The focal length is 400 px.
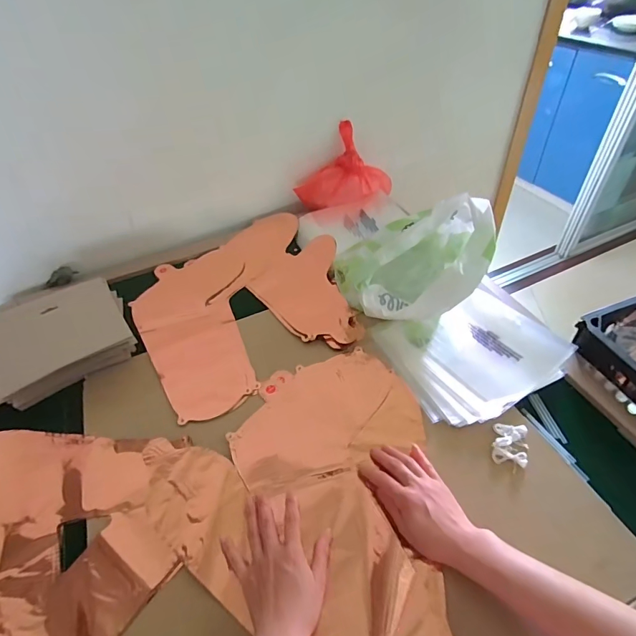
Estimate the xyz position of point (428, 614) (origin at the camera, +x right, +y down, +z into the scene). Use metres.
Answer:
(0.118, 0.315, 0.425)

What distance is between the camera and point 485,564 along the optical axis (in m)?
0.408

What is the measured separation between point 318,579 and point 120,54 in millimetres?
912

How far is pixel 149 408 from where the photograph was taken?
2.040 feet

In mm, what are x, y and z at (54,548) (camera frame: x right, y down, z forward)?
(-326, 285, 493)

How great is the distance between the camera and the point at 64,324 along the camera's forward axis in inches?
27.23

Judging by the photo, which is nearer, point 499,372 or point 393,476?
point 393,476

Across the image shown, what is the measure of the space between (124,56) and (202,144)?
0.199m

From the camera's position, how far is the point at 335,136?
96.5cm

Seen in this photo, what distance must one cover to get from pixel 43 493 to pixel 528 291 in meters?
1.898

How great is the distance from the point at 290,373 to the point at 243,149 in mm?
556

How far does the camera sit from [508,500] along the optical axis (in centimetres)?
50.6

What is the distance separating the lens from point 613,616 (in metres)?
0.342

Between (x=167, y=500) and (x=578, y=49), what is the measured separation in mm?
2510

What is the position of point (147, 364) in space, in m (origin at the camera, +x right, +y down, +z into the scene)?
(-0.291, 0.080, 0.684)

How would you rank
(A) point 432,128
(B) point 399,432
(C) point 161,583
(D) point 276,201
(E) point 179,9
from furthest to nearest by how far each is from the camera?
1. (A) point 432,128
2. (D) point 276,201
3. (E) point 179,9
4. (B) point 399,432
5. (C) point 161,583

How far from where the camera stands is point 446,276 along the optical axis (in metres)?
0.615

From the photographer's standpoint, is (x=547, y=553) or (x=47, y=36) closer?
(x=547, y=553)

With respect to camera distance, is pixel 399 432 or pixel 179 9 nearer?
pixel 399 432

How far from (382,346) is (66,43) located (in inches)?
29.70

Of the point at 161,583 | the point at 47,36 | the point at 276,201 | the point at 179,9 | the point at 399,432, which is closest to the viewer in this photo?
the point at 161,583

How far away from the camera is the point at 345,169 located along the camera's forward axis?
0.942 metres

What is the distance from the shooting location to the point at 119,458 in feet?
1.844
